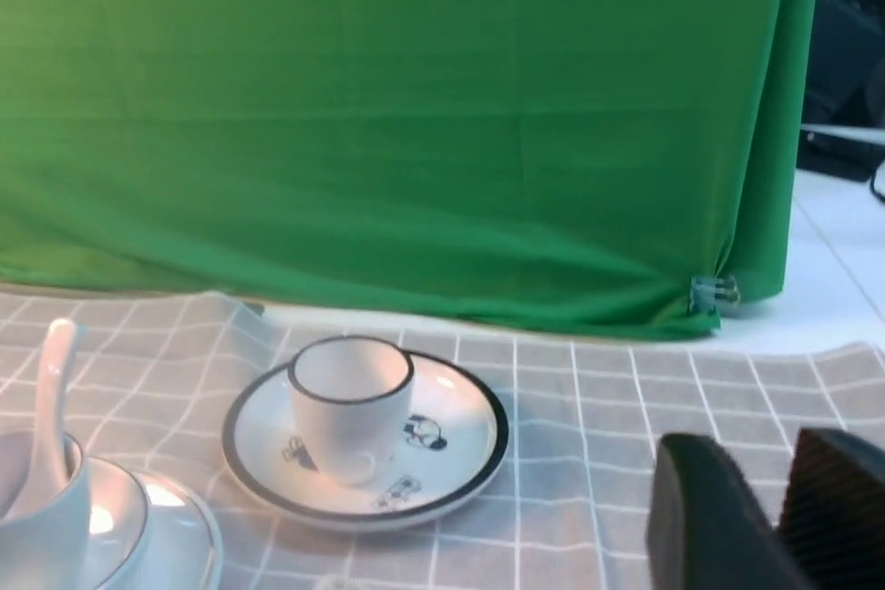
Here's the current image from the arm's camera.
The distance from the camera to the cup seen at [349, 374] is 51.9cm.
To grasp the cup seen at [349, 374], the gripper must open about 6.9cm.
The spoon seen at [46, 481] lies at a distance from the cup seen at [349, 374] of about 17.8cm.
